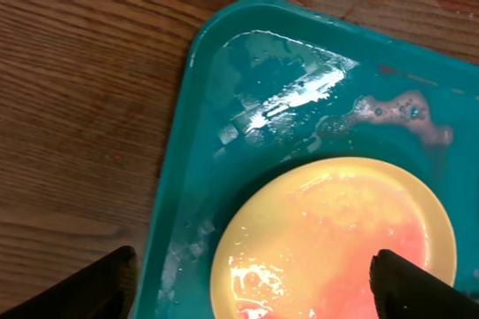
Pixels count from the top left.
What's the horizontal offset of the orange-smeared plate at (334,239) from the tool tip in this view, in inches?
Approximately 2.4 in right.
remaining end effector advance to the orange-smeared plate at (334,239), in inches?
3.9 in or so.
